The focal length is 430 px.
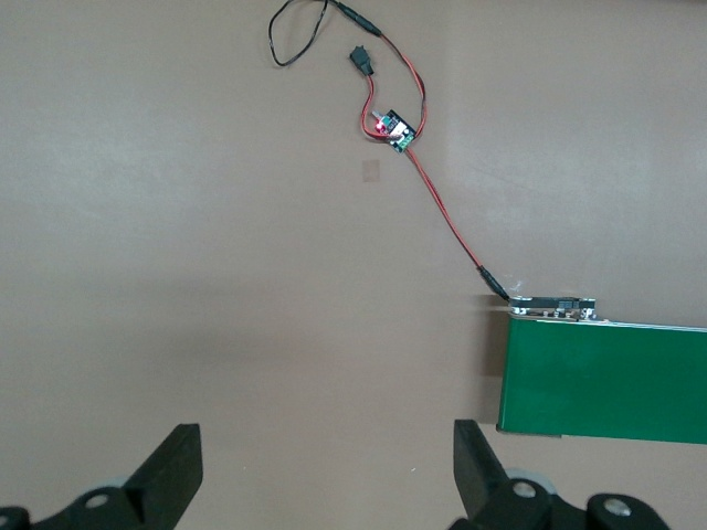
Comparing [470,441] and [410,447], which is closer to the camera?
[470,441]

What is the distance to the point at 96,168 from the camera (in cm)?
58.8

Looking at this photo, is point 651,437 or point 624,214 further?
point 624,214

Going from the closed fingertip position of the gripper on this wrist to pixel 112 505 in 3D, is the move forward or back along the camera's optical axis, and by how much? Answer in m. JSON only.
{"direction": "back", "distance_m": 0.063}

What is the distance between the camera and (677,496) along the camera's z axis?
629mm

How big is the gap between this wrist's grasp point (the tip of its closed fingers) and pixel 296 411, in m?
0.488

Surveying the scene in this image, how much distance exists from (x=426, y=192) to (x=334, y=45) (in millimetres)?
231

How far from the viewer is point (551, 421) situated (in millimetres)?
547

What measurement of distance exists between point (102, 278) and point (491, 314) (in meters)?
0.554

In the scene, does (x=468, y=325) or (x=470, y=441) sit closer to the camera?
(x=470, y=441)

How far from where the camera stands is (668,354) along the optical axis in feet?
1.755

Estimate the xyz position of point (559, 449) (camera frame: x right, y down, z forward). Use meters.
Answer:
(0.298, 0.265, 0.625)

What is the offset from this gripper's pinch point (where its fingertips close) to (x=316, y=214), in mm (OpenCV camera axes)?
(-46, -138, 428)

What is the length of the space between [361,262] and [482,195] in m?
0.189

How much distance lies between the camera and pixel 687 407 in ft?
1.773

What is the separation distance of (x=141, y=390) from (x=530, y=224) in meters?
0.605

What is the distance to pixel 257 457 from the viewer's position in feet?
2.072

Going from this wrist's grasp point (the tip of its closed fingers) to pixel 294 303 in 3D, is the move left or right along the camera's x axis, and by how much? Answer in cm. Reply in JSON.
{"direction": "left", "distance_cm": 7.8}

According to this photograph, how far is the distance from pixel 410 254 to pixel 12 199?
561 mm

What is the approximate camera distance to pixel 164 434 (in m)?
0.628

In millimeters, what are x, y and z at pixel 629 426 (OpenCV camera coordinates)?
(348, 201, 543)

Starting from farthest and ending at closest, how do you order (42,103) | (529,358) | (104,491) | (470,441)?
(42,103) > (529,358) > (470,441) > (104,491)

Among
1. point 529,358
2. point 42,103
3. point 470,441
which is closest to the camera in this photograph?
point 470,441

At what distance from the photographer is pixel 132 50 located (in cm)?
57.1

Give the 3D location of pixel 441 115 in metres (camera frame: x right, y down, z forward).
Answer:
(0.114, -0.208, 0.575)

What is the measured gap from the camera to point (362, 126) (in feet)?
1.895

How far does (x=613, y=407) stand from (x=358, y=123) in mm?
498
